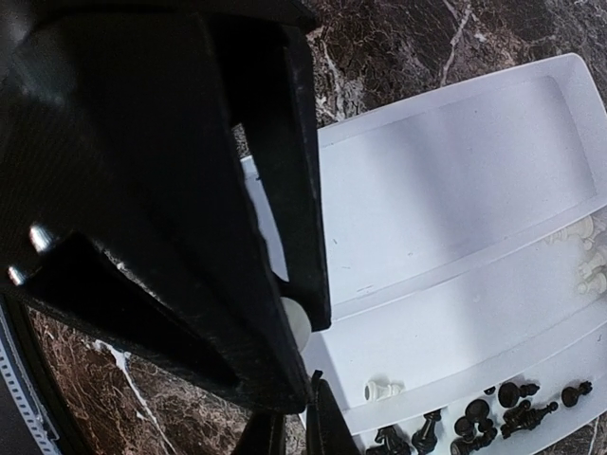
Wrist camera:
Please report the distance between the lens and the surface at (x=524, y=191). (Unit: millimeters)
It's roughly 183 millimeters from the lens.
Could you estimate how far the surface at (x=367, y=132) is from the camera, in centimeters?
I'd estimate 19.9 centimeters.
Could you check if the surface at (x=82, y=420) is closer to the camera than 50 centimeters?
Yes.
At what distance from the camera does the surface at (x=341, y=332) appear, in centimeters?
Approximately 20.6 centimeters.
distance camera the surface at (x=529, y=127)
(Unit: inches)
Somewhere near 7.1 inches.
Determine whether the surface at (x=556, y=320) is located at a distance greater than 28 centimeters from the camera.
No.
